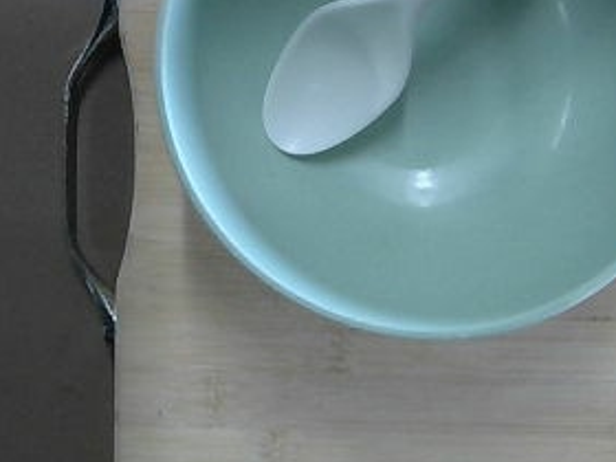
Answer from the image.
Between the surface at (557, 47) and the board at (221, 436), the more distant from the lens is the board at (221, 436).
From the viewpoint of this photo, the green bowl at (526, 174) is 289 mm away.
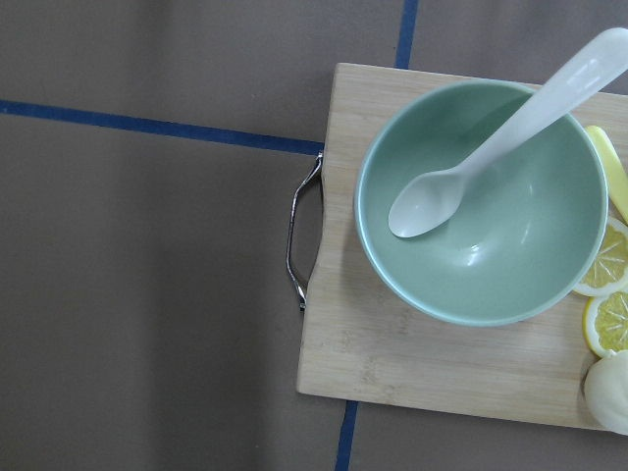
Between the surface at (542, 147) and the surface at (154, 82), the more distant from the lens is the surface at (154, 82).
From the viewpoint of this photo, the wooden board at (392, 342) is 327 mm away.
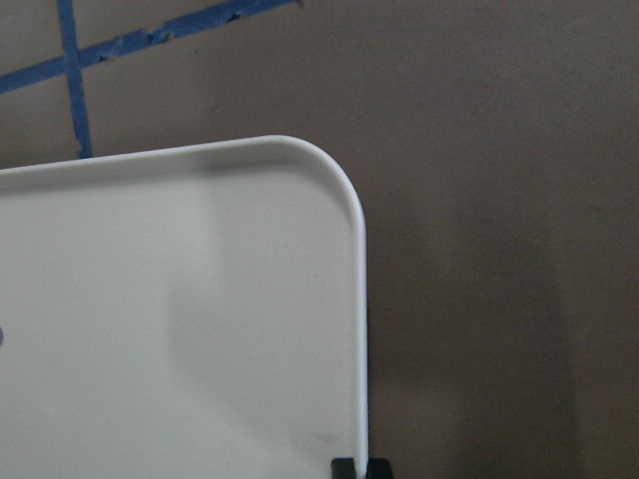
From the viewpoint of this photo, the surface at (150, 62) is 231 mm away.
